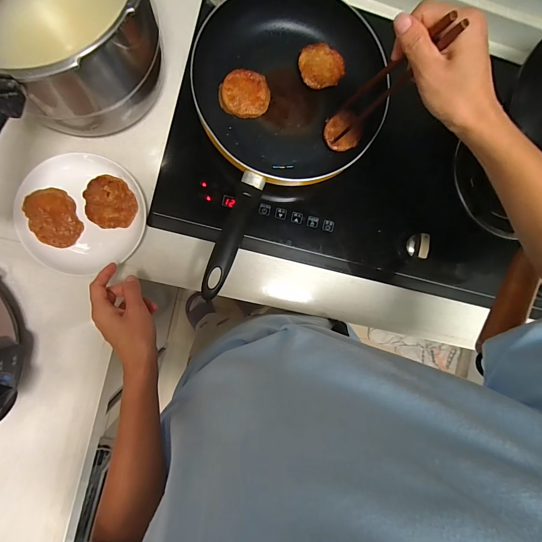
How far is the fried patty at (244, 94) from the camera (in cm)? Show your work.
Edges: (218, 93), (270, 93)
Actual size ≈ 8.0 cm
Size in the image = 270 - 218 = 52 px
Focal length ≈ 310 px
Depth = focal length · actual size / size in the image = 310 · 8.0 / 52 = 47.7 cm
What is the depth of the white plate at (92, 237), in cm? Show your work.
Edges: (13, 214), (146, 214)
Actual size ≈ 19.5 cm
Size in the image = 146 - 13 = 133 px
Depth = focal length · actual size / size in the image = 310 · 19.5 / 133 = 45.5 cm
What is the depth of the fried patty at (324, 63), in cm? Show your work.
Edges: (297, 66), (344, 66)
Actual size ≈ 7.3 cm
Size in the image = 344 - 297 = 47 px
Depth = focal length · actual size / size in the image = 310 · 7.3 / 47 = 48.1 cm
